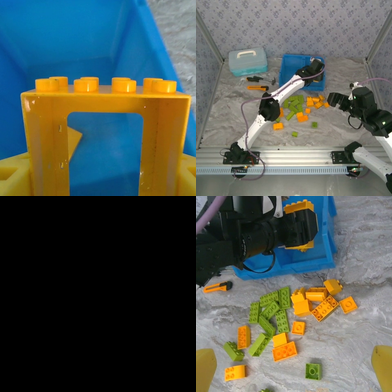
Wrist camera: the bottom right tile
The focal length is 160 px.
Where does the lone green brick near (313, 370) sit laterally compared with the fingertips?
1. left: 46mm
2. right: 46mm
2

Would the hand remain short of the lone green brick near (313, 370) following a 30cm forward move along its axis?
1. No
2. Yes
1

